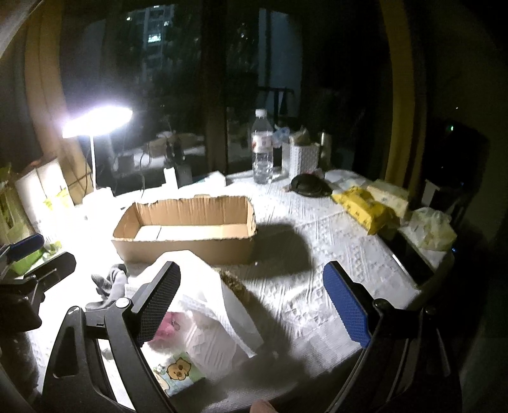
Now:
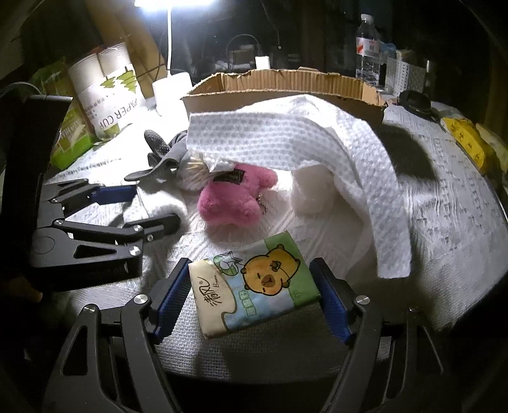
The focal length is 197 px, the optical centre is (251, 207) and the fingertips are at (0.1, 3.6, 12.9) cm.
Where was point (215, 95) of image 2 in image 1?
[132, 242]
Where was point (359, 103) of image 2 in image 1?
[232, 240]
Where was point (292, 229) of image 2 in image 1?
[196, 337]
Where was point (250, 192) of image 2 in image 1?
[167, 321]
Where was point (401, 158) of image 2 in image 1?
[278, 262]
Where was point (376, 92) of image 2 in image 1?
[252, 213]
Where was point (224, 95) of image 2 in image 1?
[139, 243]
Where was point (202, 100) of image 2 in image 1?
[123, 243]
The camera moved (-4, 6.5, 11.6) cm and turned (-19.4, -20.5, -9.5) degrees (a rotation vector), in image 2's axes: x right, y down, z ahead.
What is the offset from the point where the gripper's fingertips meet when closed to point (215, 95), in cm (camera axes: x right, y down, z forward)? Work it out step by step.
In image 1: (132, 242)
Lens distortion: too large to triangulate
Depth by eye ~ 20.8 cm
Right of the camera ~ -4.4 cm
Down from the camera ~ -13.6 cm
Offset = (right, down, depth) - fingertips = (-4.4, -13.6, 20.8) - (0.1, 3.6, 12.9) = (-4.5, -17.2, 7.9) cm
Between the fingers? no
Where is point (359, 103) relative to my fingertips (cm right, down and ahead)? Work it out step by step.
In image 1: (232, 240)
Lens distortion: too large to triangulate
Depth by eye ~ 16.4 cm
Right of the camera ~ 11.5 cm
Down from the camera ~ -11.1 cm
Offset = (right, down, depth) - fingertips = (11.5, -11.1, 16.4) - (0.1, 3.6, 12.9) = (11.4, -14.7, 3.5) cm
Between the fingers? no
